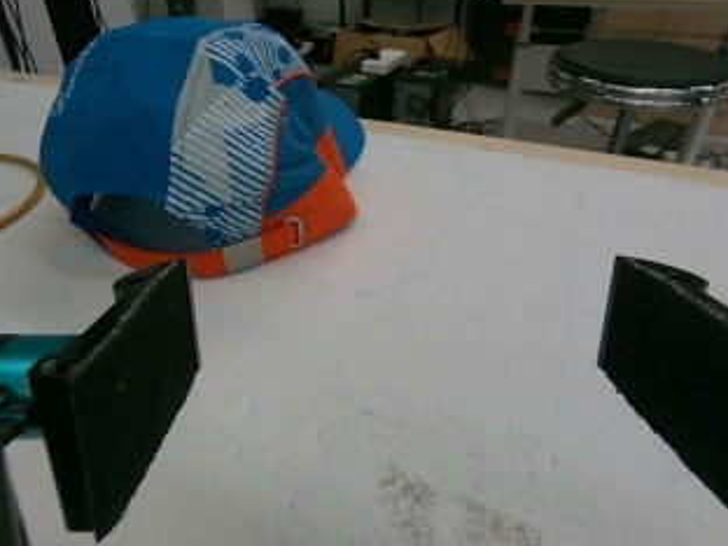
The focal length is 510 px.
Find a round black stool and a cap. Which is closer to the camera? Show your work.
Round black stool: pixel (635, 73), depth ≈ 83.8 cm
Cap: pixel (199, 145), depth ≈ 22.1 cm
Compare the depths: 22.1 < 83.8
Closer to the camera: cap
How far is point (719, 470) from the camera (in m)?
0.07
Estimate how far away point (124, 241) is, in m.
0.27
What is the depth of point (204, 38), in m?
0.23
